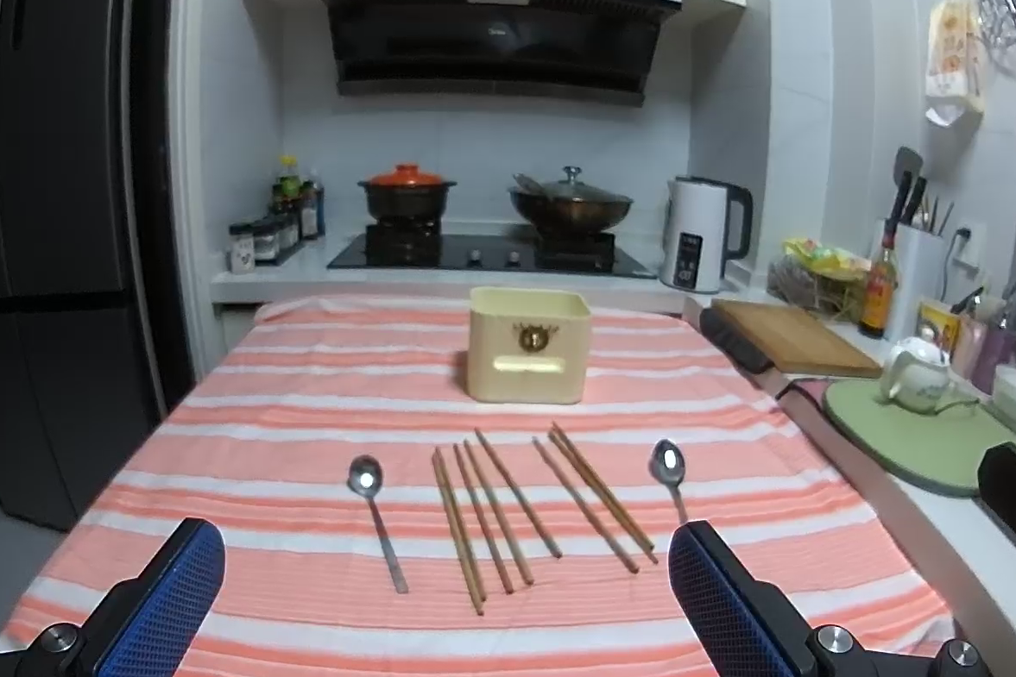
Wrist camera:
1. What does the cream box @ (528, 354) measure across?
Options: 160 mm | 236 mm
160 mm
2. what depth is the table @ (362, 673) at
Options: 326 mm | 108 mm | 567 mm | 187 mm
326 mm
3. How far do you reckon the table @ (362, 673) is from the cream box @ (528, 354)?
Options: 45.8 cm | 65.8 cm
45.8 cm
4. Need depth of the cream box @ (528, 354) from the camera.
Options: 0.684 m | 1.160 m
0.684 m
